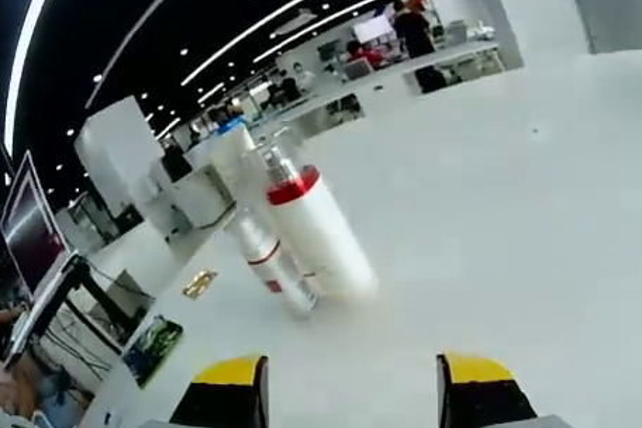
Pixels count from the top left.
Would the white red-labelled bottle located at 275,268 make it through a 2cm-wide passage?
No

How much distance separates the camera from the white red-labelled bottle located at 275,268?
Somewhere near 24.8cm.

